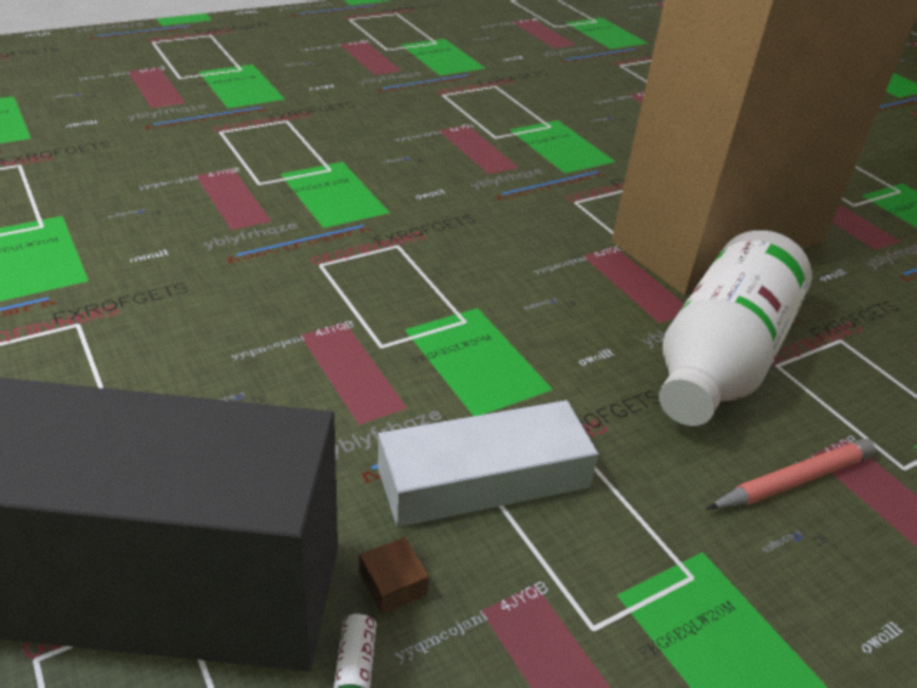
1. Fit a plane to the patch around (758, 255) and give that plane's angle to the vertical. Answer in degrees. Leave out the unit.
84
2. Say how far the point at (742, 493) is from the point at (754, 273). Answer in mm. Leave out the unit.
140
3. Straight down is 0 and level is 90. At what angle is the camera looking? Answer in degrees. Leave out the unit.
50
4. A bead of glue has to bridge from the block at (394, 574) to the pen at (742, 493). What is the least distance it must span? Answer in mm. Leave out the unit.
150
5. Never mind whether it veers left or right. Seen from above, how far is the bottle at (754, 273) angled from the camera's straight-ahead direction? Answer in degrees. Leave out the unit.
28
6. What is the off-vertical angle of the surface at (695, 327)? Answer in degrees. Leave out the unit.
48
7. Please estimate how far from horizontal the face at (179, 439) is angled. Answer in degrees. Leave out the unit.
0
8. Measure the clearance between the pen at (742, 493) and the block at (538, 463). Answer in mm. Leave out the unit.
59
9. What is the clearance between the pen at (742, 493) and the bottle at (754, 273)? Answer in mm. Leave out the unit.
37
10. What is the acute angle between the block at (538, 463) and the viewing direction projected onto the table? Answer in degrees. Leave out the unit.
69
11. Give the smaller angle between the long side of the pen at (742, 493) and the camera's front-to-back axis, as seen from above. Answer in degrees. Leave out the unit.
61
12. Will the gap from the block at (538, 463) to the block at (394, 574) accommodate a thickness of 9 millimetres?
yes
